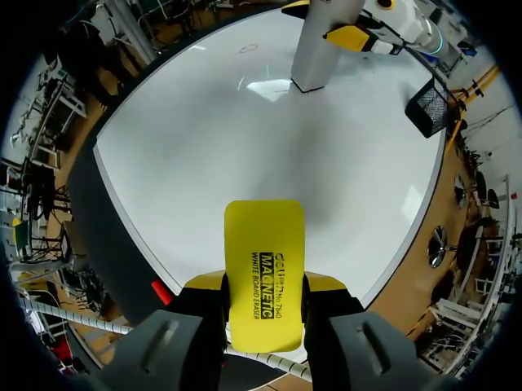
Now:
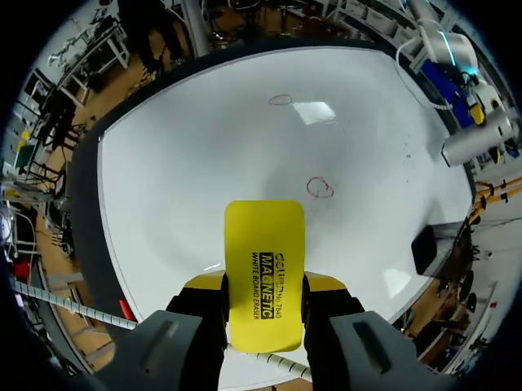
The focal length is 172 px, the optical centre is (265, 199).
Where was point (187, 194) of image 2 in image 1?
[198, 125]
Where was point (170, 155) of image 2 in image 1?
[172, 110]
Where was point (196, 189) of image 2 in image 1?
[205, 118]
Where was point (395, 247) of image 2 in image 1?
[393, 116]
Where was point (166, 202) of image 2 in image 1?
[180, 141]
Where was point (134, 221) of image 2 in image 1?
[150, 178]
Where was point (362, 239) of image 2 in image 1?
[361, 111]
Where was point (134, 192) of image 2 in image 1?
[144, 154]
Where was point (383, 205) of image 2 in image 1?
[363, 88]
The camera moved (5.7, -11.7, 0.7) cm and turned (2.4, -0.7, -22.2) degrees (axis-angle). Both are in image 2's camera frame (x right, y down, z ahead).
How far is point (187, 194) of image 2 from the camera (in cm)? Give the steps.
Match in image 1: (198, 125)
Lens distortion: too large to triangulate
Depth by eye ≈ 21.6 cm
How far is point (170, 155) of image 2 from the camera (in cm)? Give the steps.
Match in image 1: (172, 110)
Lens distortion: too large to triangulate
Depth by eye ≈ 22.6 cm
